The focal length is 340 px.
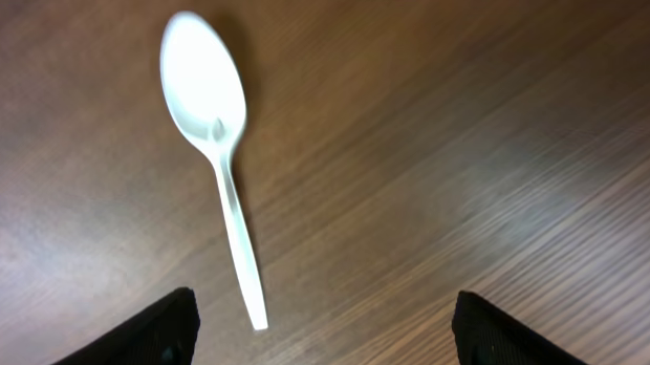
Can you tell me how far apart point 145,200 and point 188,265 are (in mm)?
43

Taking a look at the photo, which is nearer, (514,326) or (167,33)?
(514,326)

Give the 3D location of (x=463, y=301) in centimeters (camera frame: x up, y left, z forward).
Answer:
(-3.1, -3.6, 8.9)

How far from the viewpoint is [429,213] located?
0.635 feet

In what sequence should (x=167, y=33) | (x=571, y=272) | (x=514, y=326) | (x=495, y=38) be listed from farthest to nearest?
(x=571, y=272), (x=495, y=38), (x=167, y=33), (x=514, y=326)

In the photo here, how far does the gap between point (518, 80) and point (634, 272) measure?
142 mm

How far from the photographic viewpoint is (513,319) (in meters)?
0.074

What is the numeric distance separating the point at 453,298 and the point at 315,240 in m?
0.091

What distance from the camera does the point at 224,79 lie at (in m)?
0.164

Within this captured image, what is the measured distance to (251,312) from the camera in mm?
196

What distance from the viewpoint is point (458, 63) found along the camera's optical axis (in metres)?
0.181

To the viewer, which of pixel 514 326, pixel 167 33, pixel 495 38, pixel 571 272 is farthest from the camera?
pixel 571 272

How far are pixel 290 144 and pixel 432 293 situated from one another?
0.121m

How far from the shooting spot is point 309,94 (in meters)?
0.179

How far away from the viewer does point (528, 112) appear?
0.616ft

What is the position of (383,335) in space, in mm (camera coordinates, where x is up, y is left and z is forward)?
(-92, -35, 204)

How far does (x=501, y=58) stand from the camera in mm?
182

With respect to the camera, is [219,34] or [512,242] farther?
[512,242]

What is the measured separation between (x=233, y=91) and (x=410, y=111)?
0.093 m

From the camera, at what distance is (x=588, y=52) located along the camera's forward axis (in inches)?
7.27

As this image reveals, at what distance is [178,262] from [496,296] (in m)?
0.188

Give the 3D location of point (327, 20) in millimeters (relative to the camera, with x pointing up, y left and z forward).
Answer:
(83, -1, 174)

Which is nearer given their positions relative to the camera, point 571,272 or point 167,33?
point 167,33
